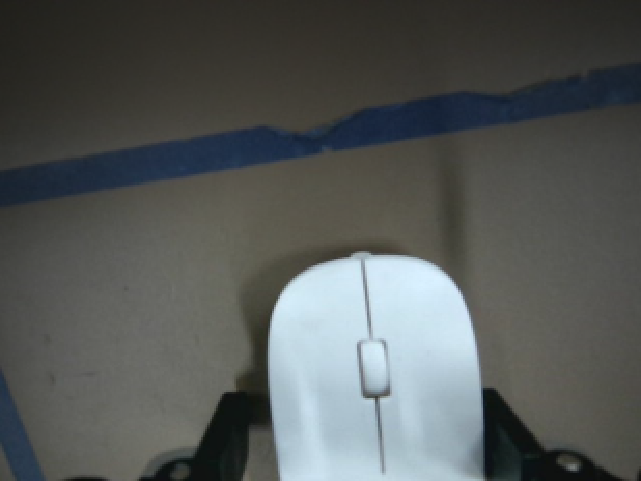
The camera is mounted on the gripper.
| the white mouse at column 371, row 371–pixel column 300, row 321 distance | 0.9 inches |
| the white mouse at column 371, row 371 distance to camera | 4.8 inches |
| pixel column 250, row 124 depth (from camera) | 5.0 inches |
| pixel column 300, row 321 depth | 4.8 inches |
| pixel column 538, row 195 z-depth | 5.2 inches |
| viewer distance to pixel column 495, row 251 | 5.4 inches |
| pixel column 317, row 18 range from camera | 4.7 inches |
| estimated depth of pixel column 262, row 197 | 5.2 inches |
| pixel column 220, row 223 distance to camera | 5.3 inches |
